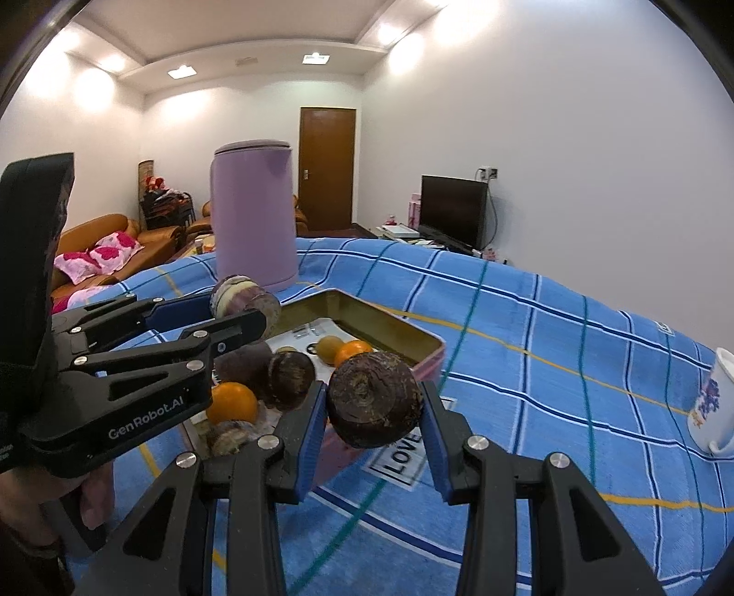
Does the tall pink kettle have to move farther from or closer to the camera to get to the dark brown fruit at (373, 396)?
closer
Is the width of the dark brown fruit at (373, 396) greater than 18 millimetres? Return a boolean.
True
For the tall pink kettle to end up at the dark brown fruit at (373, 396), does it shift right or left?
right
